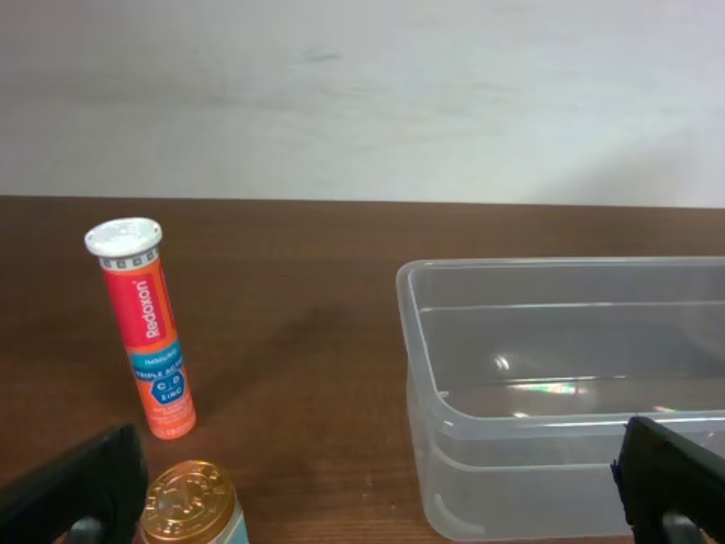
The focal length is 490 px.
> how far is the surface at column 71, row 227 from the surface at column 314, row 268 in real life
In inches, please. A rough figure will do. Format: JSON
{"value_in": 11}
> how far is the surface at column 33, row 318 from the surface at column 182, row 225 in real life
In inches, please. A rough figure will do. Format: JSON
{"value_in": 7}
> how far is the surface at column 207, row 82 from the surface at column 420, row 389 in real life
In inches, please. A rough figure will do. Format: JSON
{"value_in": 19}
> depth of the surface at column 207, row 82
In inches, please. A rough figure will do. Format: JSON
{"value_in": 22}
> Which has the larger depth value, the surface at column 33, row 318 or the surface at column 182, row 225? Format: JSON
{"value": "surface at column 182, row 225"}
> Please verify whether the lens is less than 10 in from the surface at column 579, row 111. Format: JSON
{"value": false}
